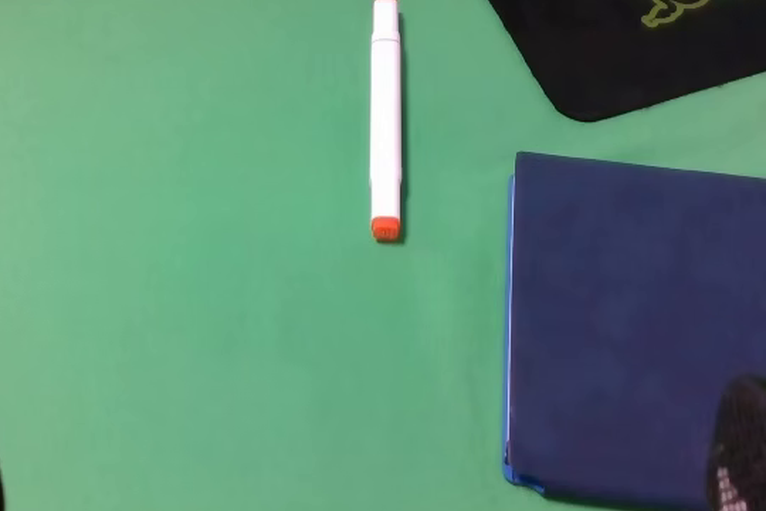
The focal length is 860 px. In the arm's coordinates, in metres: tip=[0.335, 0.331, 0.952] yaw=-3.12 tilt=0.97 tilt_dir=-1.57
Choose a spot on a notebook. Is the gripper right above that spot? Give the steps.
Notebook: pixel (631, 322)
Going straight down, the gripper lands: below the picture
Offset right in the picture ≈ 0.138 m
Offset up in the picture ≈ 0.128 m
Picture right, in the arm's axes = (cos(yaw), sin(yaw)) = (cos(-3.12), sin(-3.12)) = (-1.000, -0.022)
Picture up, in the arm's axes = (-sin(yaw), cos(yaw)) = (0.022, -1.000)
Move = offset right * picture right + offset up * picture up = 0.138 * (-1.000, -0.022) + 0.128 * (0.022, -1.000) = (-0.135, -0.131) m
Target = tip + move = (0.335, 0.331) + (-0.135, -0.131) = (0.200, 0.200) m
Length of the move = sqrt((-0.135)^2 + (-0.131)^2) = 0.188 m
Lined up (within 0.02 m)? 0.188 >= 0.02, so no
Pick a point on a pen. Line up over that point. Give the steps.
Pen: pixel (383, 114)
Going straight down, the gripper lands: below the picture
Offset right in the picture ≈ 0.036 m
Offset up in the picture ≈ 0.243 m
Picture right, in the arm's axes = (cos(yaw), sin(yaw)) = (cos(-3.12), sin(-3.12)) = (-1.000, -0.022)
Picture up, in the arm's axes = (-sin(yaw), cos(yaw)) = (0.022, -1.000)
Move = offset right * picture right + offset up * picture up = 0.036 * (-1.000, -0.022) + 0.243 * (0.022, -1.000) = (-0.031, -0.244) m
Target = tip + move = (0.335, 0.331) + (-0.031, -0.244) = (0.304, 0.087) m
Length of the move = sqrt((-0.031)^2 + (-0.244)^2) = 0.246 m
Lined up before the move (within 0.02 m)? 0.246 >= 0.02, so no
